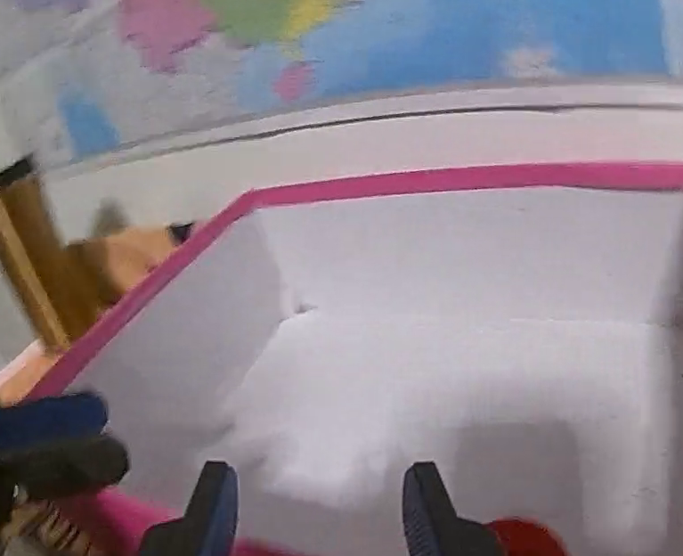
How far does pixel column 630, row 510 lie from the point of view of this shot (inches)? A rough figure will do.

8 in

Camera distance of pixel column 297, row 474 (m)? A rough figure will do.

0.29 m

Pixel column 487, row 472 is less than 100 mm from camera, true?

no

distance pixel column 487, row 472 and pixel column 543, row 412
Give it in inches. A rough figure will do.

2 in

